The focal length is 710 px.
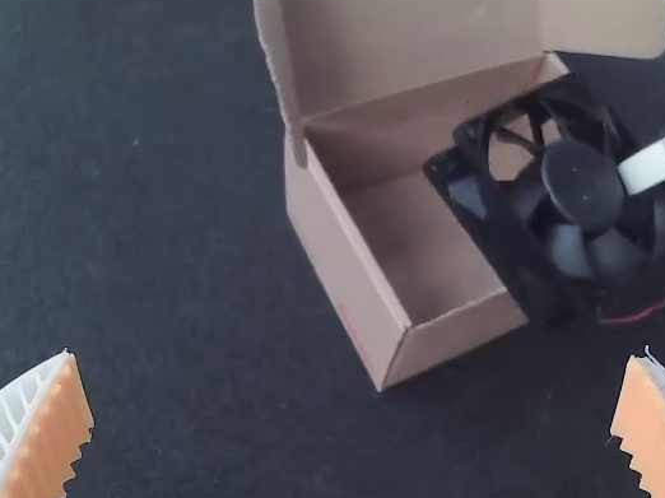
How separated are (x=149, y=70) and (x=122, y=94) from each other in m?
0.03

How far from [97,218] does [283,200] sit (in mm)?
121

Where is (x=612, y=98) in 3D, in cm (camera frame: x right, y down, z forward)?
(22.2, -12.1, 51.2)

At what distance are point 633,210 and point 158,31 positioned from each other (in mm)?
386

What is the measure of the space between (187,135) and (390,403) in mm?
222

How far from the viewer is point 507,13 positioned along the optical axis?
37.3 cm

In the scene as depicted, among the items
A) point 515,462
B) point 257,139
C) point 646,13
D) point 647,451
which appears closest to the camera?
point 647,451

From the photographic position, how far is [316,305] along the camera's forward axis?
0.41 meters

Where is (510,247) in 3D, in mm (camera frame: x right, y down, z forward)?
(70, -1, 272)

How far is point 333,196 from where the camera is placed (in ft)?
1.10

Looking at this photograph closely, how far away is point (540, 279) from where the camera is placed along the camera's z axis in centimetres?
27.1

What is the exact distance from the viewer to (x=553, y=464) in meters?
0.37

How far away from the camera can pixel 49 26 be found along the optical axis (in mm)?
508

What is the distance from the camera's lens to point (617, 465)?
371mm

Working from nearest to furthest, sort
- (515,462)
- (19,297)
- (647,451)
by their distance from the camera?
(647,451)
(515,462)
(19,297)

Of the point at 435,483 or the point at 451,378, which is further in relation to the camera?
the point at 451,378

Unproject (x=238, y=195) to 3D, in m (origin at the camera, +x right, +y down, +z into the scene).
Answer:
(-0.059, -0.034, 0.441)

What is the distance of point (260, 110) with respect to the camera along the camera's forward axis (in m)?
0.47

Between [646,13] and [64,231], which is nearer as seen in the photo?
[646,13]

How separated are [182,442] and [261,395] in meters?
0.05

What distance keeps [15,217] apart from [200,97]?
0.16 meters

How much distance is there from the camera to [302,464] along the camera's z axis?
0.36 m

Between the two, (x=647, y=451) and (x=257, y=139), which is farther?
(x=257, y=139)
